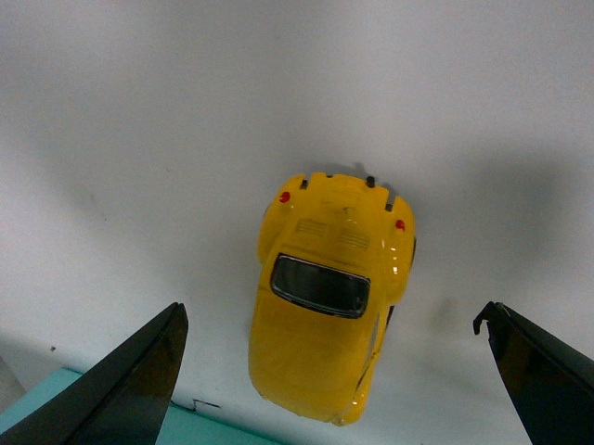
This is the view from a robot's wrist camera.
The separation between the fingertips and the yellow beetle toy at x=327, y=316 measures 7 millimeters.
